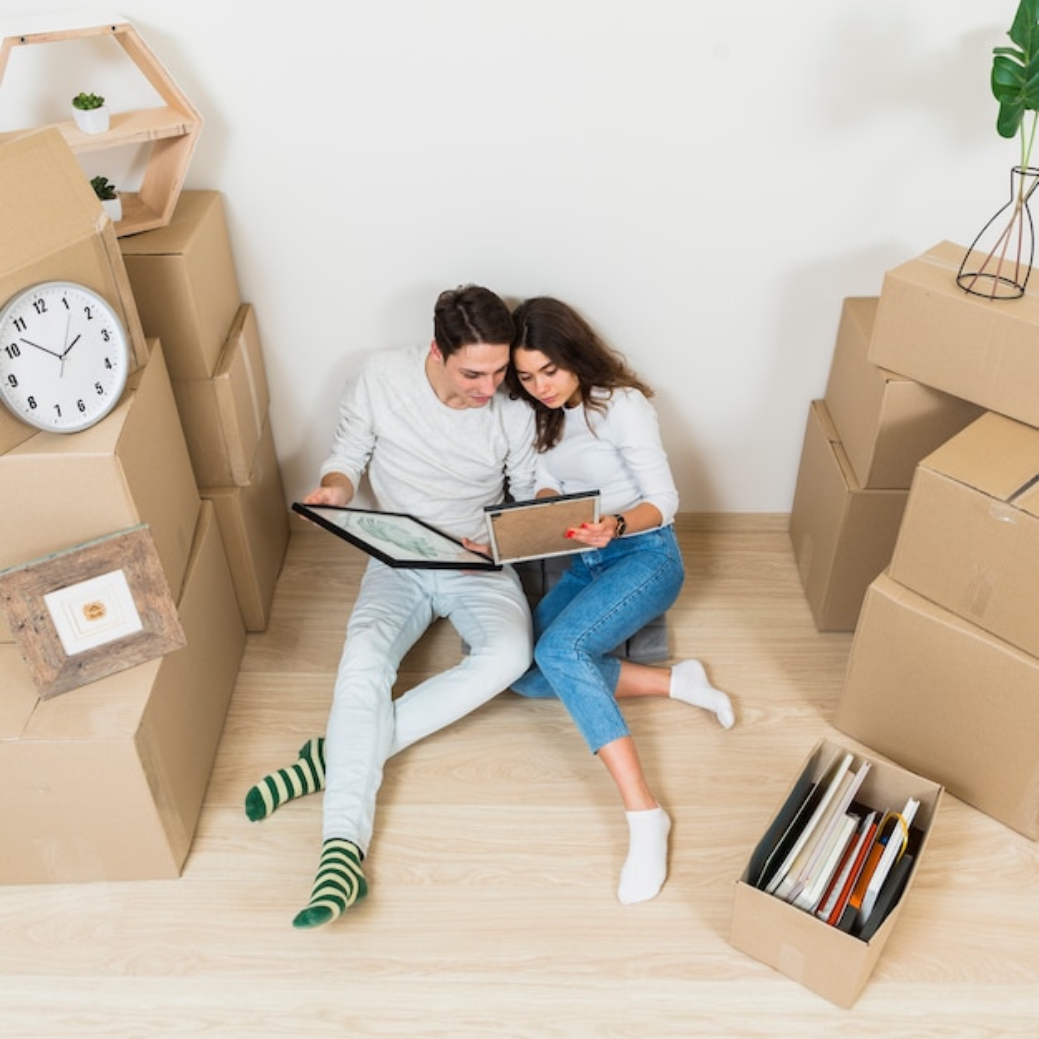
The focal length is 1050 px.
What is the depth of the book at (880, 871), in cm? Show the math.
Edges: (910, 799), (856, 931)
Actual size ≈ 21.1 cm
Size in the image = √((910 − 856)² + (931 − 799)²) = 143 px
Distance from the camera = focal length × actual size ÷ size in the image = 1050 × 21.1 ÷ 143 = 154.9 cm
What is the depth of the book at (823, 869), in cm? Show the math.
Edges: (851, 814), (803, 909)
Actual size ≈ 15.4 cm
Size in the image = √((851 − 803)² + (909 − 814)²) = 106 px
Distance from the camera = focal length × actual size ÷ size in the image = 1050 × 15.4 ÷ 106 = 152.5 cm
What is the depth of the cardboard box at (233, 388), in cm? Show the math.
Edges: (248, 304), (204, 491)
Actual size ≈ 36.2 cm
Size in the image = √((248 − 204)² + (491 − 304)²) = 192 px
Distance from the camera = focal length × actual size ÷ size in the image = 1050 × 36.2 ÷ 192 = 198.0 cm
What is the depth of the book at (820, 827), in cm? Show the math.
Edges: (866, 761), (786, 900)
Actual size ≈ 23.8 cm
Size in the image = √((866 − 786)² + (900 − 761)²) = 160 px
Distance from the camera = focal length × actual size ÷ size in the image = 1050 × 23.8 ÷ 160 = 156.2 cm
